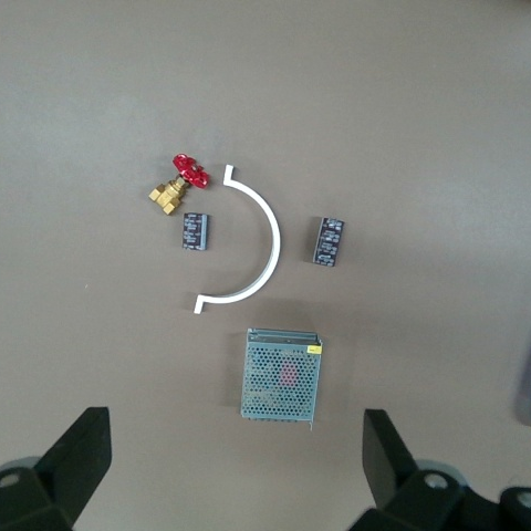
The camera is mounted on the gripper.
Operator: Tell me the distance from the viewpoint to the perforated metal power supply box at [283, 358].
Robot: The perforated metal power supply box sits about 57.2 cm away.
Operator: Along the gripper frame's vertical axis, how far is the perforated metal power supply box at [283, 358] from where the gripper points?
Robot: The TCP, moving up or down in the gripper's own frame to center on the perforated metal power supply box at [283, 358], needs to go 9.2 cm down.
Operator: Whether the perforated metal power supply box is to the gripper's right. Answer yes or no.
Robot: yes
